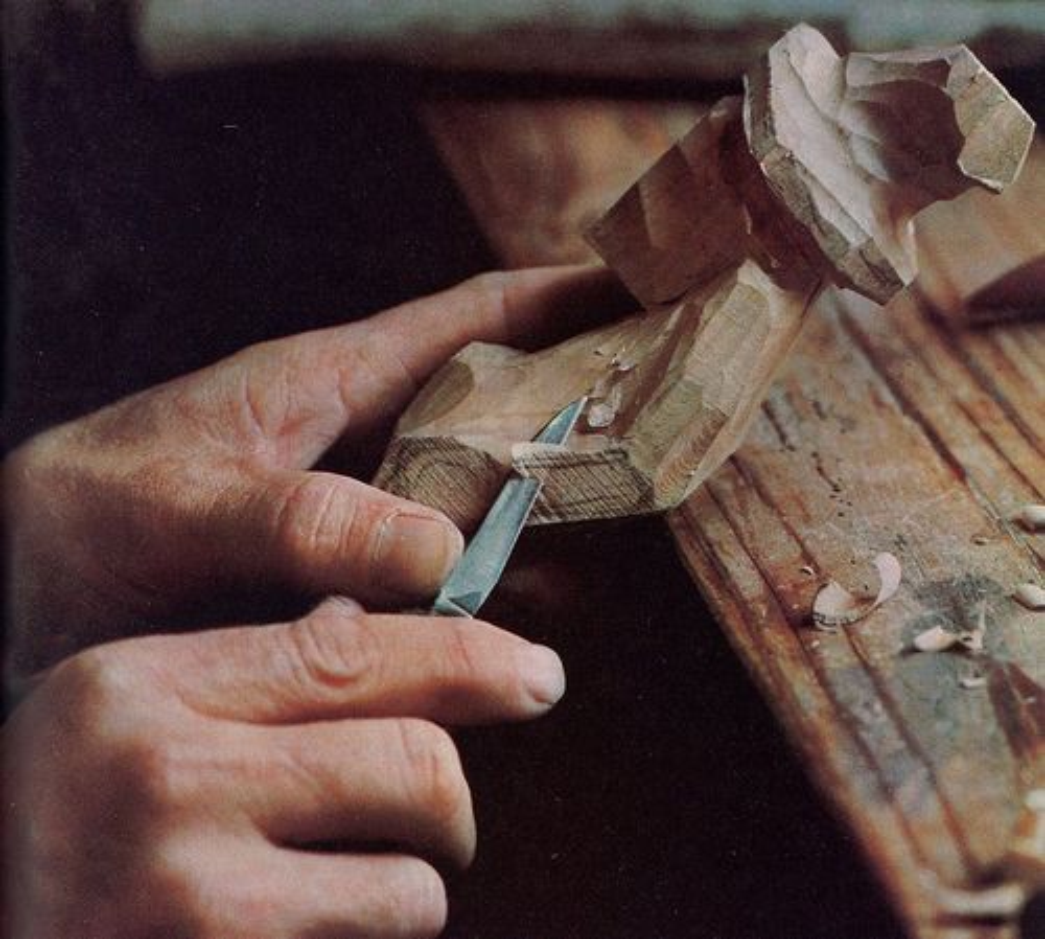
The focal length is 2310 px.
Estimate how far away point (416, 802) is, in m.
0.50
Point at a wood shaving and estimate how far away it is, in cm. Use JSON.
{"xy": [981, 902], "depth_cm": 47.6}
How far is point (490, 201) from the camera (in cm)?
70.7
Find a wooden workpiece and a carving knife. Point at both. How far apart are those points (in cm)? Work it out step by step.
Wooden workpiece: at (715, 279), depth ≈ 56.1 cm
Carving knife: at (500, 532), depth ≈ 53.5 cm
Difference across the image ≈ 8.0 cm
Depth difference = 56.1 - 53.5 = 2.6 cm
Distance = sqrt(difference across the image^2 + depth difference^2) = sqrt(8.0^2 + 2.6^2) = 8.4 cm
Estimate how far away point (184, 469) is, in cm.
57.1
